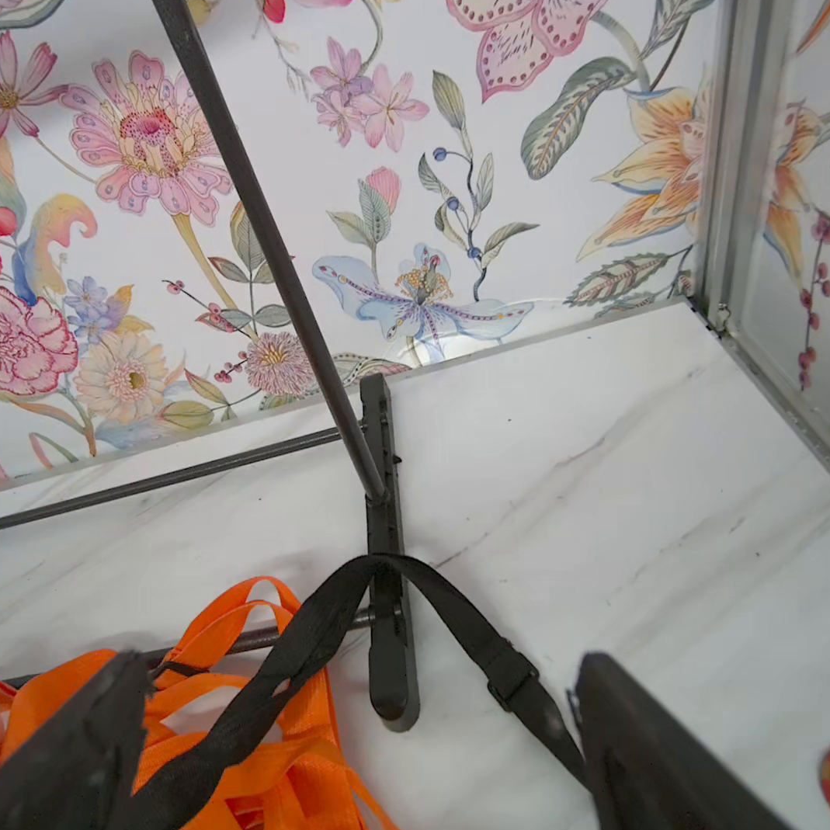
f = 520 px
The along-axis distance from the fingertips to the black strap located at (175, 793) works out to 93mm.
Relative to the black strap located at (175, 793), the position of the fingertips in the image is higher.
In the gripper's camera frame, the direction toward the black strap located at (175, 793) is down.
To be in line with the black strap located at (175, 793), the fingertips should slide 97mm left.
